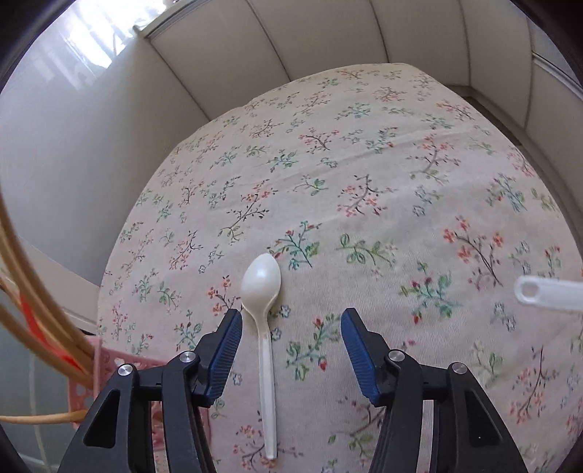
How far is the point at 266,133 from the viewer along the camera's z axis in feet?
0.972

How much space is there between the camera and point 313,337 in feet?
0.470

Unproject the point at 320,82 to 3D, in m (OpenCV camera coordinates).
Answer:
(0.051, -0.316, 0.319)

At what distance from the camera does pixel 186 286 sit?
0.684 ft

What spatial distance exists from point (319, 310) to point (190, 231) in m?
0.188

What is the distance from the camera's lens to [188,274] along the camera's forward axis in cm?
21.4

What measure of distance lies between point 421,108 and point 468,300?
0.815 ft

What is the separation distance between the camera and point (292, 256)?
17.9cm

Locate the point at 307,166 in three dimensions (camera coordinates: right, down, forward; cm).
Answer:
(1.6, -9.6, 22.8)

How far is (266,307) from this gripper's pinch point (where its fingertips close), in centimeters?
3.1

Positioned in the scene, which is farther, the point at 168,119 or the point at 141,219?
the point at 168,119

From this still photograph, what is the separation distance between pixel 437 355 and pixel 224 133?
16.92 inches

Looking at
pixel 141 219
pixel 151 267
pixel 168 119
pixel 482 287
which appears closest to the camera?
pixel 482 287

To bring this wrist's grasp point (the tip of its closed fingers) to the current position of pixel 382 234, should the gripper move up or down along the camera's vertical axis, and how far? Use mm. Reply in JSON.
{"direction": "up", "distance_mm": 51}

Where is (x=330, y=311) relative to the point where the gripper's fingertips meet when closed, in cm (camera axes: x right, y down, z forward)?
(2.6, 0.3, 1.7)

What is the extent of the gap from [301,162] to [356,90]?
0.604 ft

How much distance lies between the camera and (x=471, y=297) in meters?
0.112

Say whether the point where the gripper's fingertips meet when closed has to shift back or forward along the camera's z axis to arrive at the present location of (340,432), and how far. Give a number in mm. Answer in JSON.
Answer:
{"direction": "back", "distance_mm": 24}

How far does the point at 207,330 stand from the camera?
0.176m

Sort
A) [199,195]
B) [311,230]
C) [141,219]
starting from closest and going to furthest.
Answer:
[311,230]
[199,195]
[141,219]

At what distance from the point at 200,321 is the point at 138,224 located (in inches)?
9.99

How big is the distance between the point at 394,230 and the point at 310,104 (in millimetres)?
264

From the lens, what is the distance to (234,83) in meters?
0.674

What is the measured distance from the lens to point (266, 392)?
0.134 meters

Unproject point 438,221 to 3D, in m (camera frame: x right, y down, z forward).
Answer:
(0.111, -0.026, 0.143)

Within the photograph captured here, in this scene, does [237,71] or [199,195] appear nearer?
[199,195]

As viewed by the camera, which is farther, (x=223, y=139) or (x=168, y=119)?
(x=168, y=119)
